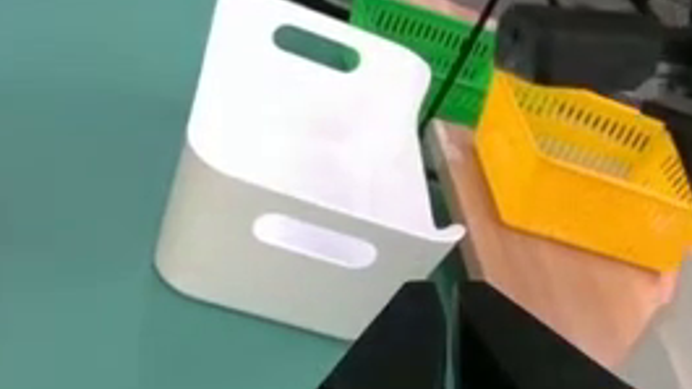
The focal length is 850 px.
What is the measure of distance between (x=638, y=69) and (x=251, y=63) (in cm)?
32.0

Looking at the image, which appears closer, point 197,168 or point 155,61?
point 197,168

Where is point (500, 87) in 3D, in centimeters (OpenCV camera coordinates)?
(9.3, -6.5, 51.0)

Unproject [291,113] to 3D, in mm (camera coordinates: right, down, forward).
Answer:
(-34, -51, 537)

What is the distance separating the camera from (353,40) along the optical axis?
53.1 cm

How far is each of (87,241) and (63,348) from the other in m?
0.067

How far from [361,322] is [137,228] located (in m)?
0.120

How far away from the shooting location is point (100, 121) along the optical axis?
477 millimetres

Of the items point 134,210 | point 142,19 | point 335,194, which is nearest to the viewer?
point 134,210

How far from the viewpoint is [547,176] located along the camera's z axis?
464 mm

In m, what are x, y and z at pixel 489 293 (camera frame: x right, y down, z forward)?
(0.017, 0.012, 0.101)

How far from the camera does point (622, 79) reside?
0.224 metres

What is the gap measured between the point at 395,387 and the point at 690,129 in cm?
19.9

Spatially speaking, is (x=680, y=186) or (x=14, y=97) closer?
(x=14, y=97)

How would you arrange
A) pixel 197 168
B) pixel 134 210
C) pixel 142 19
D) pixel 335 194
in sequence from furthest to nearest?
pixel 142 19
pixel 335 194
pixel 134 210
pixel 197 168

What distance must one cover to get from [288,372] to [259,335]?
0.023m

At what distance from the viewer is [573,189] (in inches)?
18.50

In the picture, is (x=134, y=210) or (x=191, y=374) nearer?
(x=191, y=374)

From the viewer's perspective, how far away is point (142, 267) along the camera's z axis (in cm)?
40.5

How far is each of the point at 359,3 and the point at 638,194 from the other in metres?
0.272

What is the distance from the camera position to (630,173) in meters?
0.584

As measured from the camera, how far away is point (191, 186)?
0.370 m

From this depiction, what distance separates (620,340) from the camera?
17.84 inches
